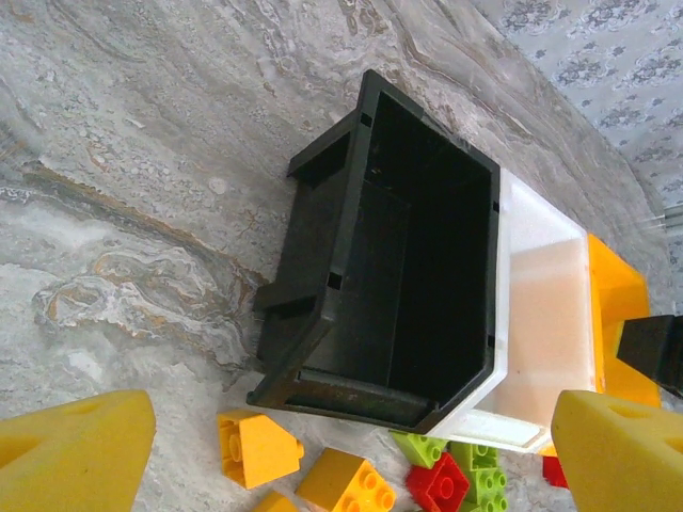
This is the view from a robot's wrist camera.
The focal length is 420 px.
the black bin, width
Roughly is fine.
13 cm
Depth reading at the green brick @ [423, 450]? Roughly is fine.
28 cm
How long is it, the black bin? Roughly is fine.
18 cm
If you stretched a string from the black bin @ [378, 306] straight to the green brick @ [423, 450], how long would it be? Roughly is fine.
10 cm
